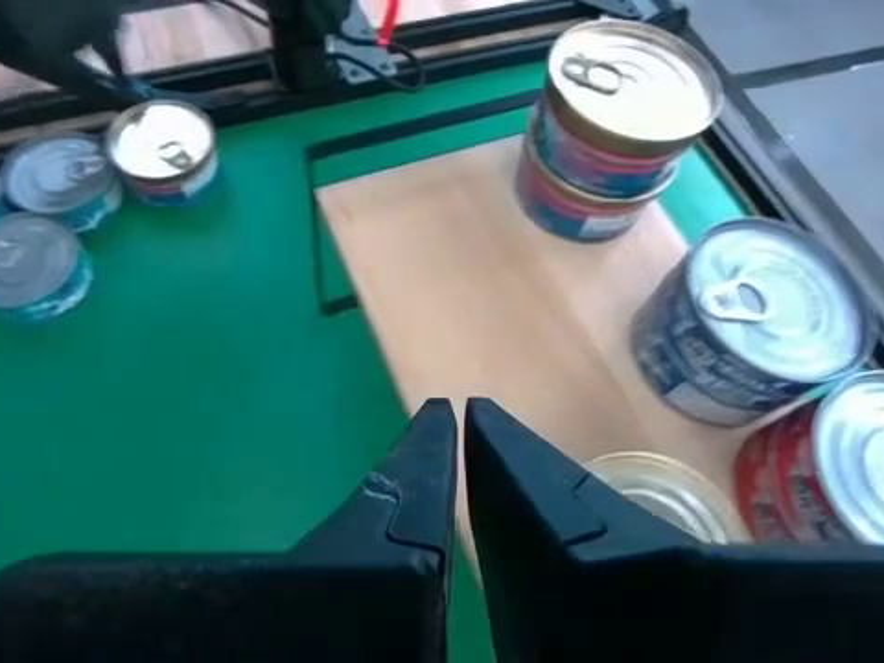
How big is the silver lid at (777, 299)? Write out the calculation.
Physical size ≈ 8.5 cm
Opposite edges: (710, 232), (848, 370)
Size in pixels = √((848 - 710)² + (370 - 232)²) = 195 px
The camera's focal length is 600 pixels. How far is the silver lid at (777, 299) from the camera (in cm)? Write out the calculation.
Distance = focal length × physical size / size in pixels = 600 × 8.5 / 195 = 26.2 cm
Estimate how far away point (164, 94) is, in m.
0.532
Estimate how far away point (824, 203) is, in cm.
179.5
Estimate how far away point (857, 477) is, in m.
0.243
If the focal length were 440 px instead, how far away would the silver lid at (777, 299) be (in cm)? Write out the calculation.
Distance = focal length × physical size / size in pixels = 440 × 8.5 / 195 = 19.2 cm
